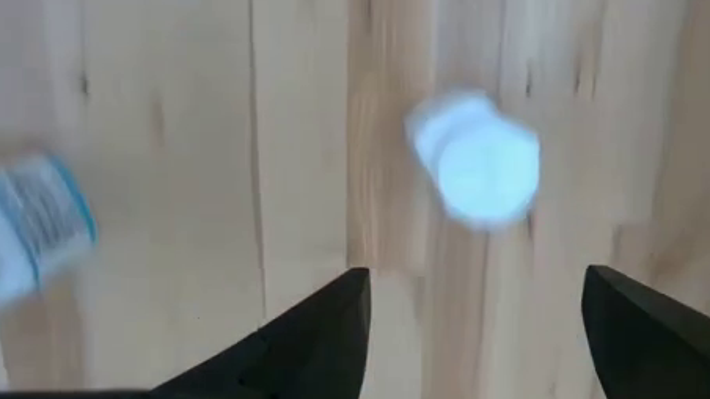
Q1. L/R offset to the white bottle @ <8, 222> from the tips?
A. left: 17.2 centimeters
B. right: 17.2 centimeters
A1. A

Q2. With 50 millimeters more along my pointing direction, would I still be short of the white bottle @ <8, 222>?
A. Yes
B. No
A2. A

